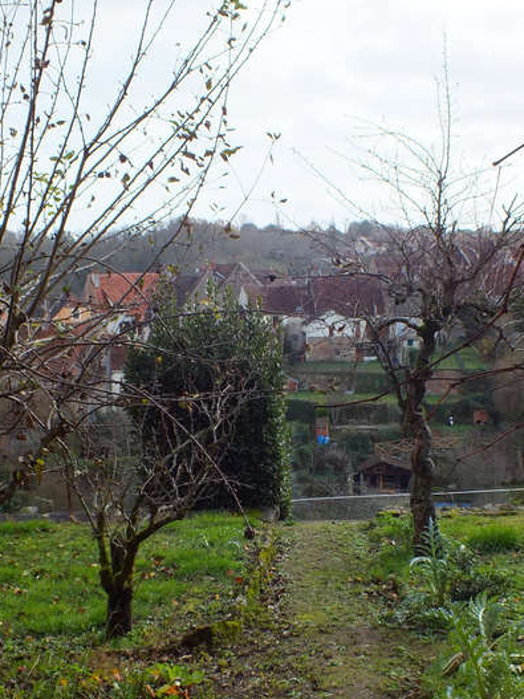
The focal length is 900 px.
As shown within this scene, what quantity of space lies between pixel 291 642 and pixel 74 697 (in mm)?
2186

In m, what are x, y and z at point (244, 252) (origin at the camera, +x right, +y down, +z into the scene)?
(-0.22, -1.20, 11.36)

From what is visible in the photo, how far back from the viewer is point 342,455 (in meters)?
18.4

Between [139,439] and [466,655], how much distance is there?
5445 millimetres

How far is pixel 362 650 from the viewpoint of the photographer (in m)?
6.26

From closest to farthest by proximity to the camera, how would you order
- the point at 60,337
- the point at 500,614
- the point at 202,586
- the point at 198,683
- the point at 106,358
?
the point at 60,337 < the point at 198,683 < the point at 500,614 < the point at 202,586 < the point at 106,358

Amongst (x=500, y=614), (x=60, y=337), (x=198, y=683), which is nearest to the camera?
(x=60, y=337)

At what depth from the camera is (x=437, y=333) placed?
8999 millimetres

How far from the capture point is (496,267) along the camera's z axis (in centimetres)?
873

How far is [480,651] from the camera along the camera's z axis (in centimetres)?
448

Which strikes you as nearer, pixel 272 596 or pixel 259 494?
pixel 272 596

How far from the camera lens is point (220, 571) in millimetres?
8425

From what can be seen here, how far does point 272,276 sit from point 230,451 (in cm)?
821

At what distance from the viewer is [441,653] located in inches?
231

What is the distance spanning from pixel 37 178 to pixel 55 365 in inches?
91.0

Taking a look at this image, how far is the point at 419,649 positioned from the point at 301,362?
12459 millimetres

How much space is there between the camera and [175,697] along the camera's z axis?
190 inches

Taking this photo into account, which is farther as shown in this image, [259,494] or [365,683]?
[259,494]

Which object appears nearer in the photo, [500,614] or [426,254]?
[500,614]

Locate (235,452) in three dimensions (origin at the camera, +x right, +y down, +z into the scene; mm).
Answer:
(-387, 1508, 12997)

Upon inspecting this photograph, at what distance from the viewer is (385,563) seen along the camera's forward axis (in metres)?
8.80

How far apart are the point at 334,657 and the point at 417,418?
2.70 metres

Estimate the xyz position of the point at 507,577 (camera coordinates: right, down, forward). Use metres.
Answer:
(2.07, 1.92, 7.44)
